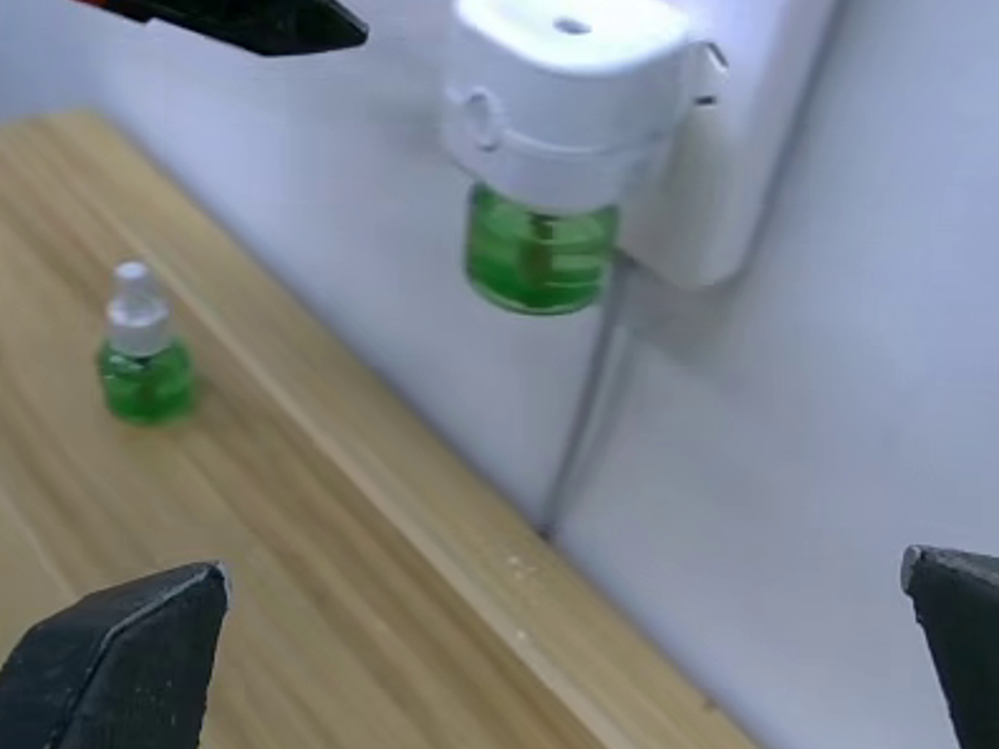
(1) If this picture were rotated 90 degrees counterclockwise, which of the small green bottle located at [147, 374] or the green liquid bottle located at [533, 261] would be further left?
a. the green liquid bottle b. the small green bottle
Solution: a. the green liquid bottle
(2) If objects in the photo were listed from top to bottom, which of the green liquid bottle located at [533, 261] or the small green bottle located at [147, 374] would come later?
a. the small green bottle b. the green liquid bottle
Solution: a. the small green bottle
(3) Suppose we store range-from-camera for the green liquid bottle located at [533, 261] and the white cap located at [142, 321]. Which gets the minimum of the two ranges, the white cap located at [142, 321] or the green liquid bottle located at [533, 261]?
a. the white cap b. the green liquid bottle
Solution: b. the green liquid bottle
(4) If the image were mirrored left-to-right, which side would the white cap located at [142, 321] be on relative to the green liquid bottle located at [533, 261], left or right?
a. right b. left
Solution: a. right
(5) If the small green bottle located at [147, 374] were pushed to the right in the image, would it end up nearer the photo's centre?
a. yes b. no
Solution: a. yes
(6) If this scene were split into depth-ordered layers for compositing, would the layer for the green liquid bottle located at [533, 261] sit below the layer for the white cap located at [142, 321]?
a. no b. yes
Solution: a. no
